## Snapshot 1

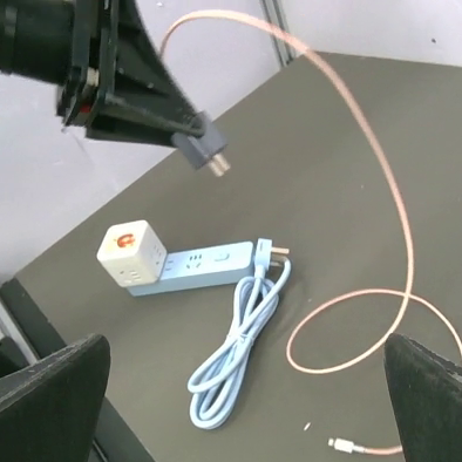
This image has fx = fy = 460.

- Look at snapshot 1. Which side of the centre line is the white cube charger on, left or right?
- left
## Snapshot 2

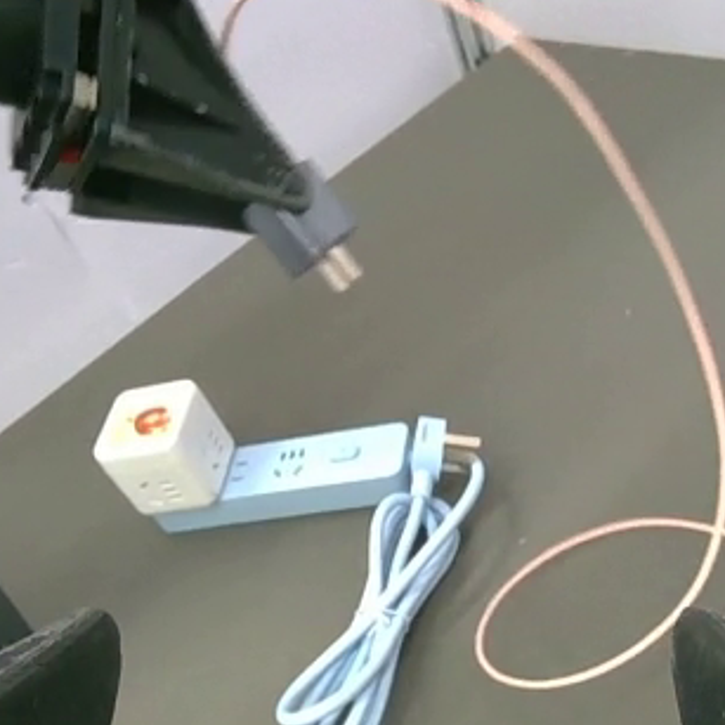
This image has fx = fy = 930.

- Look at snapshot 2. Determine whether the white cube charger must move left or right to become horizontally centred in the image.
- right
